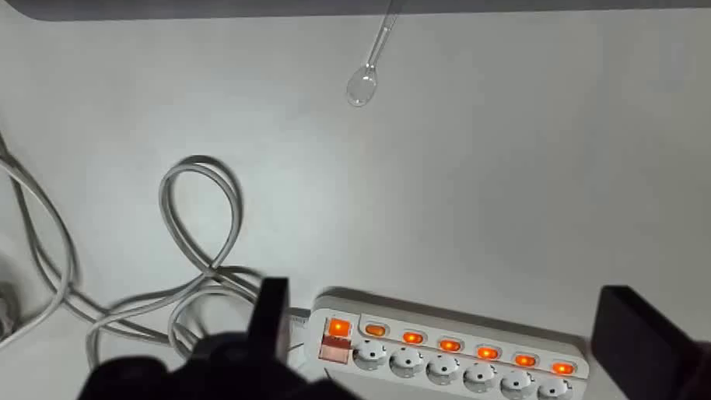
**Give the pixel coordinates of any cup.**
I can't find the cup in this picture.

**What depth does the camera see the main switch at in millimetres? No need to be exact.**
634 mm

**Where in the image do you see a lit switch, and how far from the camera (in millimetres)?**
[413, 337], 631 mm

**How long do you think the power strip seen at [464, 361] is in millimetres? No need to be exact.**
319 mm

